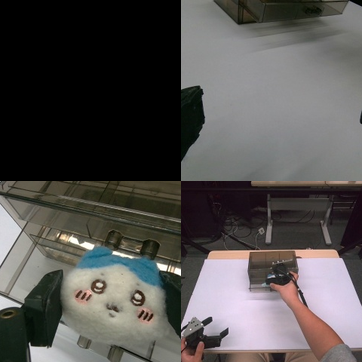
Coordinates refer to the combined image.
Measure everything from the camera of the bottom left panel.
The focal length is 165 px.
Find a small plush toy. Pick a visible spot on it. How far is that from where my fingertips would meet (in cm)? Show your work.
Where the fingertips would meet: pixel (109, 280), depth ≈ 11.2 cm
Small plush toy: pixel (114, 303), depth ≈ 7.0 cm
Forward = object depth - fingertip depth = 7.0 - 11.2 = -4.2 cm
Right of the fingertips ≈ -0.1 cm
Down from the fingertips ≈ 0.7 cm
Straight-line distance = sqrt(forward^2 + right^2 + down^2) = sqrt((-4.2)^2 + (-0.1)^2 + 0.7^2) = 4.3 cm
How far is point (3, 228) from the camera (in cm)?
25.7
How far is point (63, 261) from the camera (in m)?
0.216
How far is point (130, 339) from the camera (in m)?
0.072
